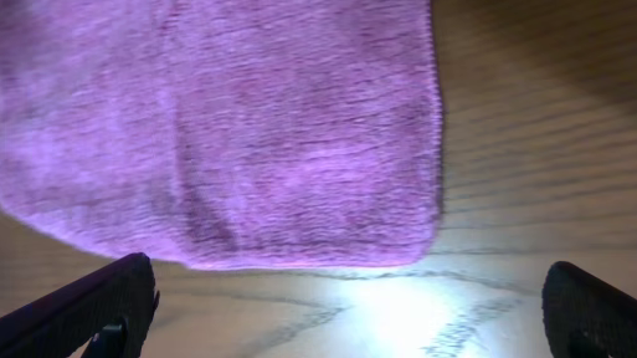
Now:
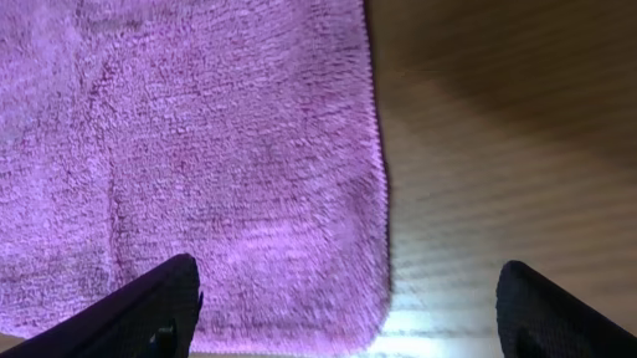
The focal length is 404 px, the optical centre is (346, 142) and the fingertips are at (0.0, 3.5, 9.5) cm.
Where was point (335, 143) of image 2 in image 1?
[392, 69]
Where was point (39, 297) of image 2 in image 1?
[114, 218]
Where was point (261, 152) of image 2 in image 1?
[320, 78]
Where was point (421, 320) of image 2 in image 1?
[469, 237]
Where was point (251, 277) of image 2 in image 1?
[307, 199]
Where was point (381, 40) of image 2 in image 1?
out of view
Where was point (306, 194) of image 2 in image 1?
[362, 116]
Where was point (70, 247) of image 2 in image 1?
[140, 175]
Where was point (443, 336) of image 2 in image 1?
[490, 253]
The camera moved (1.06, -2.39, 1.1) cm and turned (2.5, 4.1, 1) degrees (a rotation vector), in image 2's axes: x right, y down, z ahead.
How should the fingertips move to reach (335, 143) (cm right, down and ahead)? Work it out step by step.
Match in image 1: (392, 69)
Lens distortion: small
Without the rotation = (392, 69) rotated by (-2.5, -4.1, -1) degrees = (362, 87)
Disparity in y = 87 - 143 = -56 px
Pixels from centre = 87 - 142 = -55 px
Depth = (focal length * move down - pixels from centre * move ahead) / disparity = (404 * (-2.39) - (-55) * 1.1) / (-56) = (-965.56 - (-60.5)) / (-56) = -905.06 / (-56) = 16.2 cm
Right of the camera = (x - centre x) * depth / focal length = (335 - 346) * 16.2 / 404 = -0.4 cm
Down from the camera = (y - centre y) * depth / focal length = (143 - 142) * 16.2 / 404 = 0.0 cm
Offset = (right, down, depth) - fingertips = (-0.4, 0.0, 16.2) - (0.0, 3.5, 9.5) = (-0.4, -3.5, 6.7) cm
Between the fingers? no
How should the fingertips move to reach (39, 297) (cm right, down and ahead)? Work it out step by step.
Match in image 1: (114, 218)
Lens distortion: small
Without the rotation = (114, 218) rotated by (-2.5, -4.1, -1) degrees = (73, 245)
Disparity in y = 245 - 297 = -52 px
Pixels from centre = 245 - 142 = 103 px
Depth = (focal length * move down - pixels from centre * move ahead) / disparity = (404 * (-2.39) - 103 * 1.1) / (-52) = (-965.56 - 113.3) / (-52) = -1078.86 / (-52) = 20.7 cm
Right of the camera ~ -15.9 cm
Down from the camera ~ 8.1 cm
Offset = (right, down, depth) - fingertips = (-15.9, 8.1, 20.7) - (0.0, 3.5, 9.5) = (-15.9, 4.6, 11.2) cm
Between the fingers? no
